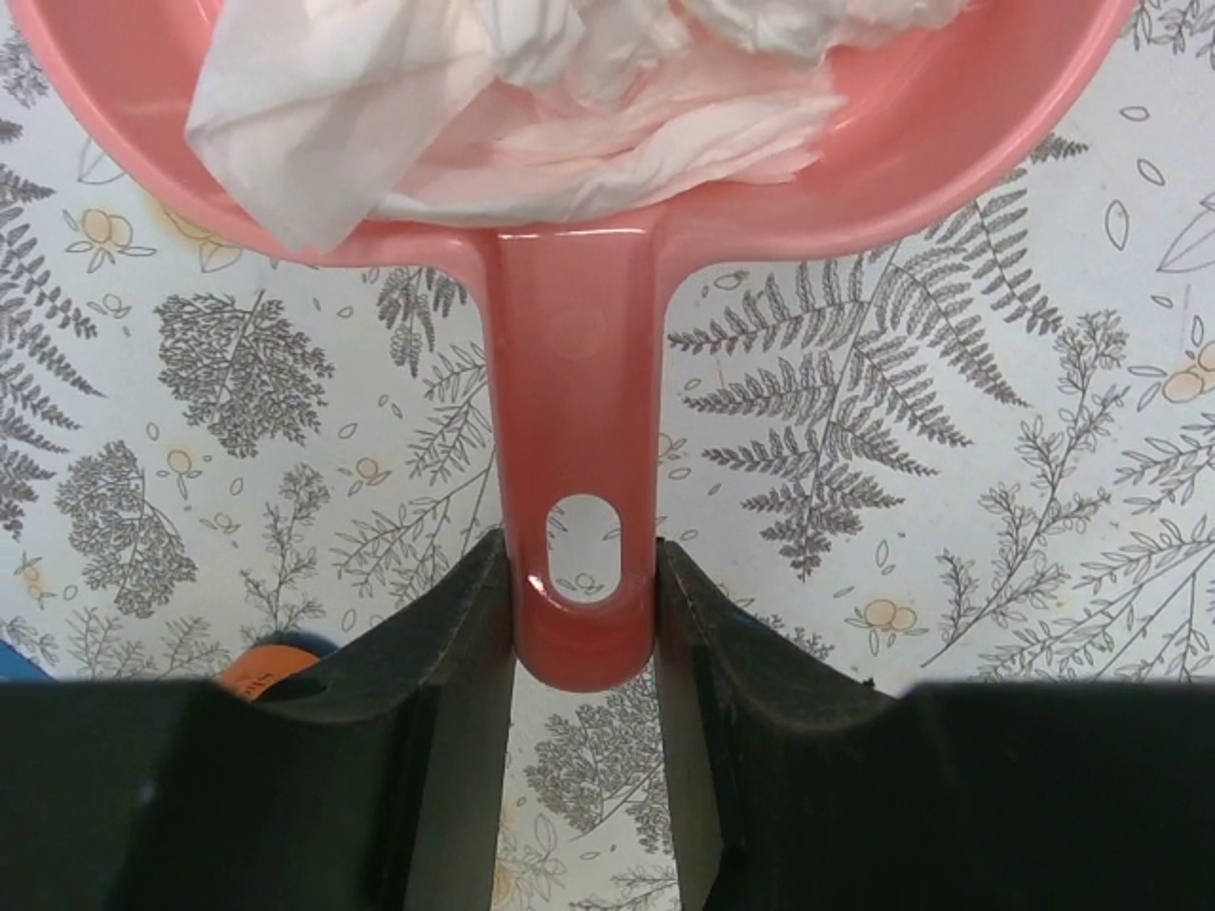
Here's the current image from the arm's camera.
Taking the pink dustpan as the fixed target, in which direction, right or left, must the handle travel within the frame?

right

To be placed on the handle, does the pink dustpan have to go down or up in the frame?

down

Quick one: the handle narrower than 5 cm? Reply YES or NO.

YES

